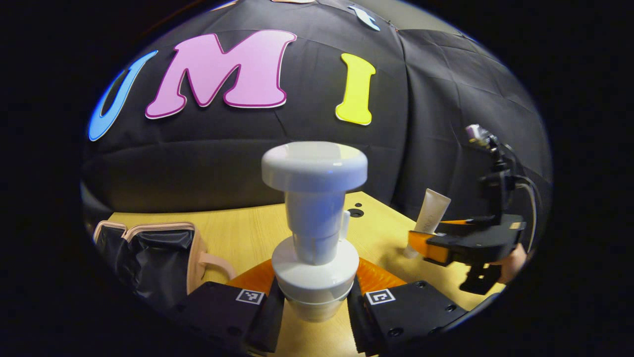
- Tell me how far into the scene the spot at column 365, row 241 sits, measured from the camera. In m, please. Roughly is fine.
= 0.36
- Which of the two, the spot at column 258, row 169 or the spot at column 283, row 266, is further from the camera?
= spot at column 258, row 169
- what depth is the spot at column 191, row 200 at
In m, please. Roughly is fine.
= 0.36
